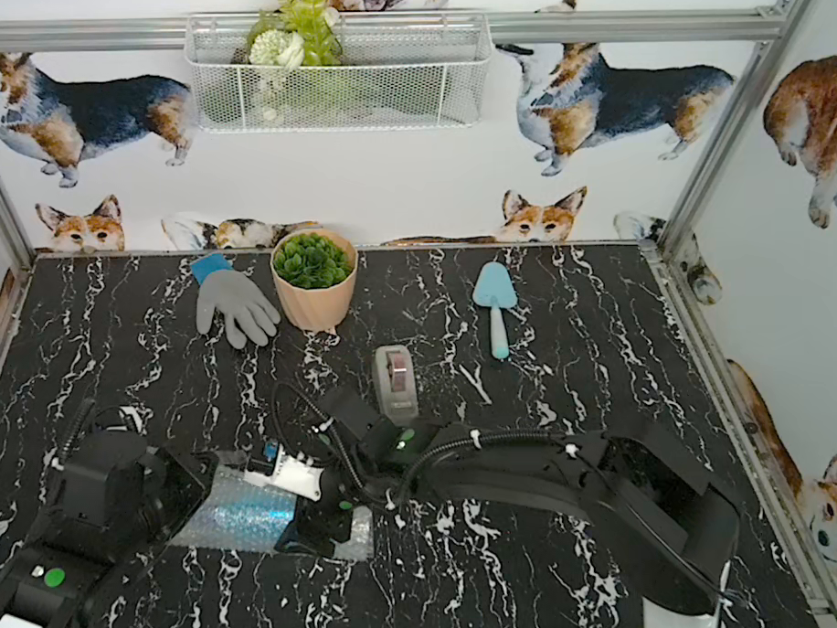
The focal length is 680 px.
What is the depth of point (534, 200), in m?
1.224
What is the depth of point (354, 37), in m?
0.936
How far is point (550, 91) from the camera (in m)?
1.061
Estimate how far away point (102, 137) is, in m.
1.098
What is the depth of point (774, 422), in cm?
102.6
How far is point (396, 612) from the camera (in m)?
0.843
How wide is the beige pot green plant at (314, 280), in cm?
12.4
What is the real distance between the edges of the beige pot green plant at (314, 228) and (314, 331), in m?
0.165
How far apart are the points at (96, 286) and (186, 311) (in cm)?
18.1
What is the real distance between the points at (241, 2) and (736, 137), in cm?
78.7
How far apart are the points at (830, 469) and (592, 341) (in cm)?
35.0
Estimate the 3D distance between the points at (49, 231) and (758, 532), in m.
1.212
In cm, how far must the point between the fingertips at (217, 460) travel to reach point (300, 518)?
11.6
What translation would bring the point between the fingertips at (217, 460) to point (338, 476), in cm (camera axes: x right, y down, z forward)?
13.9, 1.5, -1.5
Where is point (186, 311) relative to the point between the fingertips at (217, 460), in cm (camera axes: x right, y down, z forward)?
-10.8, -17.0, 37.1
